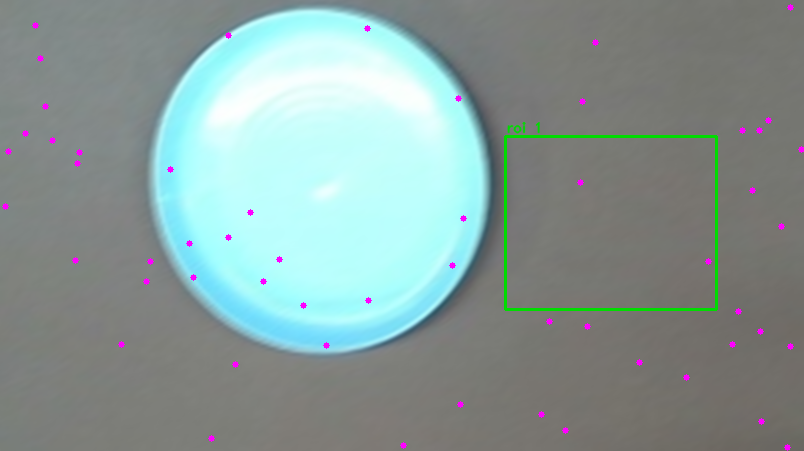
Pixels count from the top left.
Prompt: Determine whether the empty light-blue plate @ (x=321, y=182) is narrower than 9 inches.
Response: yep

